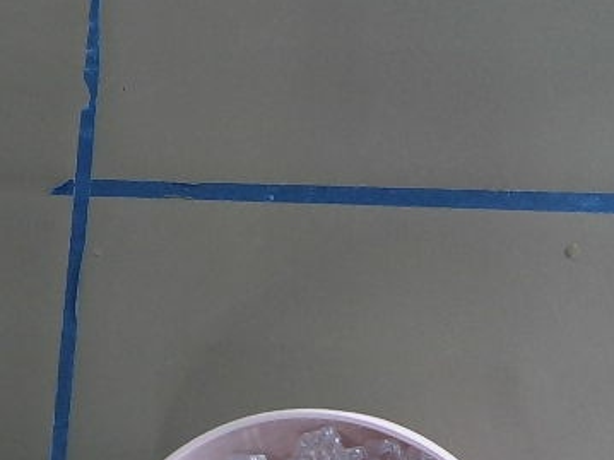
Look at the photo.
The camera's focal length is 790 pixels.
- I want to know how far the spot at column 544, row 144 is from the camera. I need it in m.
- ~0.40 meters
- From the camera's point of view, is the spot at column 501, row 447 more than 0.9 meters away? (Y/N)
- N
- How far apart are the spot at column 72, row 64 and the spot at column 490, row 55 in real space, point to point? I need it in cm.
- ~24 centimeters
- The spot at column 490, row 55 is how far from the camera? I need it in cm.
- ~41 centimeters
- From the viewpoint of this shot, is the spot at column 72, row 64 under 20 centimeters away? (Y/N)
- N
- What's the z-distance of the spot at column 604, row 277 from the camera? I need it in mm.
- ~390 millimeters
